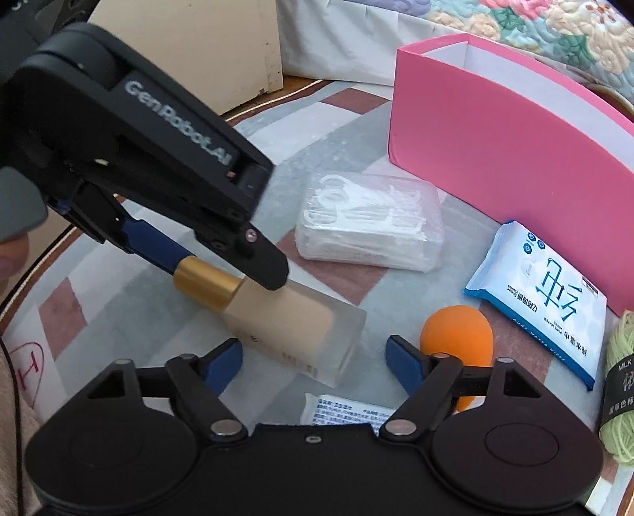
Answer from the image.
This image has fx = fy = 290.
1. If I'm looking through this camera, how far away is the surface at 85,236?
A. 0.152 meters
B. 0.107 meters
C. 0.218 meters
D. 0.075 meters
C.
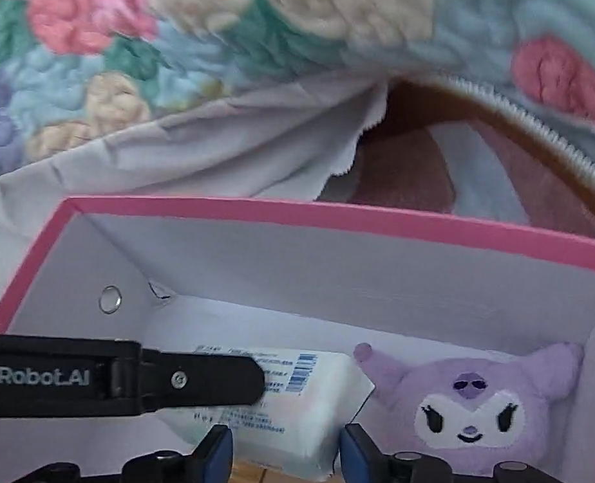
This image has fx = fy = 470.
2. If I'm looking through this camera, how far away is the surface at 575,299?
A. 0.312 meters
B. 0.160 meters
B.
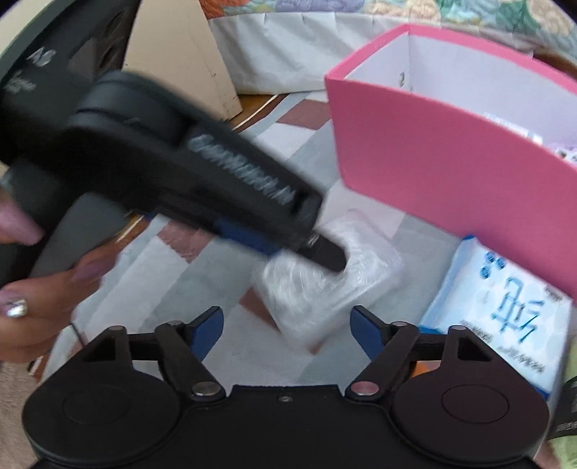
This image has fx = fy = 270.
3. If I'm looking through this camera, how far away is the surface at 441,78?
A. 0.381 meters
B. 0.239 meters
B.
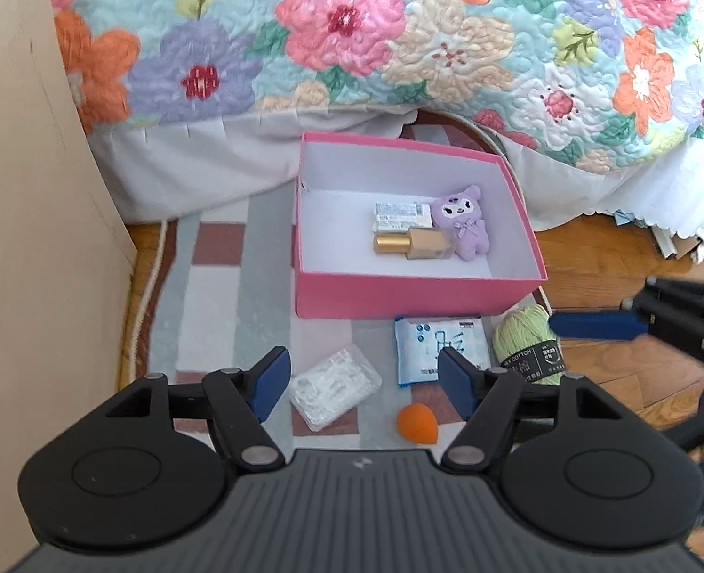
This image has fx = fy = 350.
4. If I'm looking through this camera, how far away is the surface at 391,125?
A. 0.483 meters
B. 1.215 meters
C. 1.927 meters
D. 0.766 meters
A.
